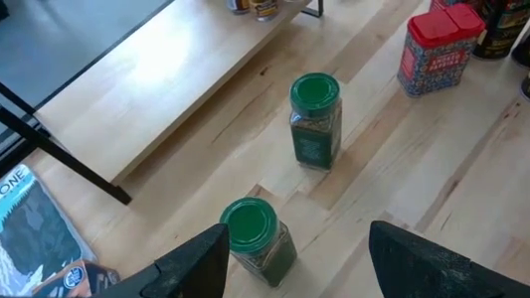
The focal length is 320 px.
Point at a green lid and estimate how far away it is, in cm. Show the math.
Location: (249, 217)
Opposite edges: (240, 198), (260, 249)
Size in pixels = √((260 - 240)² + (249 - 198)²) = 55 px
Physical size ≈ 4.2 cm
Distance from the camera = focal length × physical size / size in pixels = 320 × 4.2 / 55 = 24.4 cm
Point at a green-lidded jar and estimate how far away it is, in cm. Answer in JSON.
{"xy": [262, 246], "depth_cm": 22.9}
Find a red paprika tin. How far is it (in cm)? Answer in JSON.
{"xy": [443, 30], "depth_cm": 32.7}
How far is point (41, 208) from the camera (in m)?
0.412
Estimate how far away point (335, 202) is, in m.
0.349
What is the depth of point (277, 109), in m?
0.425
